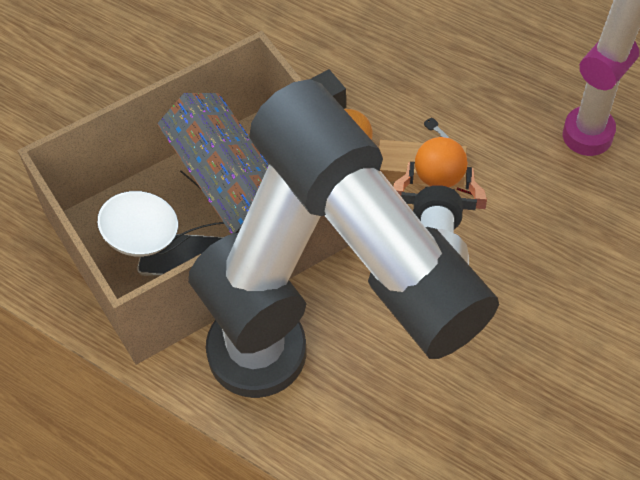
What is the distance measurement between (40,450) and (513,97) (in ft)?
4.324

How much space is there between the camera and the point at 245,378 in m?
1.555

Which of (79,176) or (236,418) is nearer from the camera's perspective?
(236,418)

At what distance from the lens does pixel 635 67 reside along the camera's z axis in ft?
6.112

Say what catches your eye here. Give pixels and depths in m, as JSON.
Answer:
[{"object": "bowl", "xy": [137, 223], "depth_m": 1.650}]

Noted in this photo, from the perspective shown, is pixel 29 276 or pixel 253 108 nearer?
pixel 29 276

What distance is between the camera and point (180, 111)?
5.149 feet

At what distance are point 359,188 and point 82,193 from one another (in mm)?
616

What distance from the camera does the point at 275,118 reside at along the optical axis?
1.272 metres

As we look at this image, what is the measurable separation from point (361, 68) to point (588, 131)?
38.6 cm

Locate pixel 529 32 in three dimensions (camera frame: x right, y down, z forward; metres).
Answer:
(0.351, -0.347, 1.908)

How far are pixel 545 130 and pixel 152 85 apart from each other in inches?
24.40

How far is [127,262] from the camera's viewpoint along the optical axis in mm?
1694

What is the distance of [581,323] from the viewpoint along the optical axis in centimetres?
162.3

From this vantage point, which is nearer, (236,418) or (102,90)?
(236,418)

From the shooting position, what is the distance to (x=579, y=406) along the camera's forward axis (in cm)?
155.7

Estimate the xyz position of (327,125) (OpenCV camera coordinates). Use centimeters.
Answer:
(0.8, -12.6, 125.4)

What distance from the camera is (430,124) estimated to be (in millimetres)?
1810
